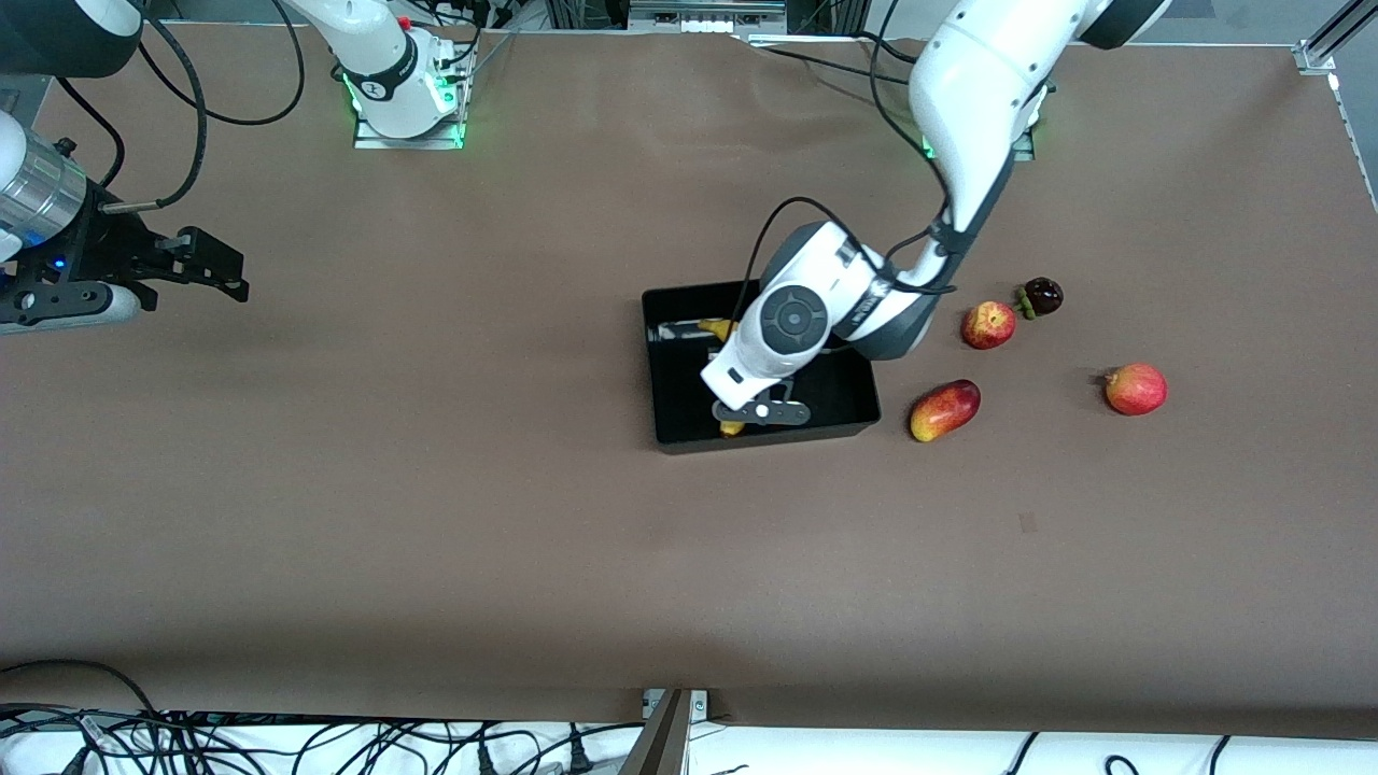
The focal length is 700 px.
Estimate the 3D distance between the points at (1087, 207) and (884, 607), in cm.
77.9
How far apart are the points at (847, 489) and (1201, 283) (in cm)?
70.7
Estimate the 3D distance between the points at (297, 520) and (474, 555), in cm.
27.4
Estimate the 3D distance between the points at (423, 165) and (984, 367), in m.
1.018
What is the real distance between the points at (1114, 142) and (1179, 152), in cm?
11.6
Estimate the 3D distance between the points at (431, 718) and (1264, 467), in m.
1.281
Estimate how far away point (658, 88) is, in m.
1.284
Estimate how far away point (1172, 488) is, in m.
1.060
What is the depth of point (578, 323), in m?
1.150
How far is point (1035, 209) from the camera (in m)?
1.213
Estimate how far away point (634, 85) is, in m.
1.286
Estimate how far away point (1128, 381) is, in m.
1.052
